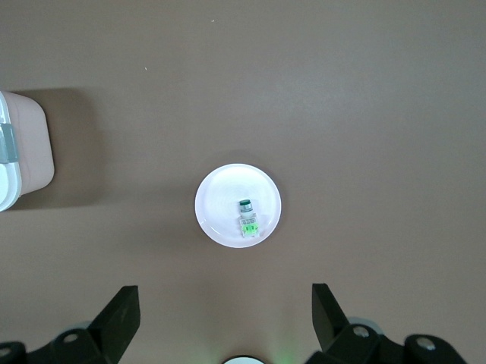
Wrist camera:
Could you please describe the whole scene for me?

A plain grey-brown surface is seen from above, with a small round white dish near the centre holding a little clear item with green parts. A pale container is partly in view on one side. Two dark gripper fingers reach in from the bottom, with part of another pale rounded object between them.

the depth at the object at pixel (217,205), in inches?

25.2

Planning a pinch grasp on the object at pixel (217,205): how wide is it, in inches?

7.3

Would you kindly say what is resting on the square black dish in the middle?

The dish in the middle is actually round and white, and a small clear item with a dark green top and bright green at its other end is resting on it.

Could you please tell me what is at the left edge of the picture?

It is a whitish container with a grey-blue clip on its side, partly cut off by the edge of the photo.

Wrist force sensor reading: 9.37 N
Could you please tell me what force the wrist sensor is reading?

The wrist force sensor is reading 9.37 N.

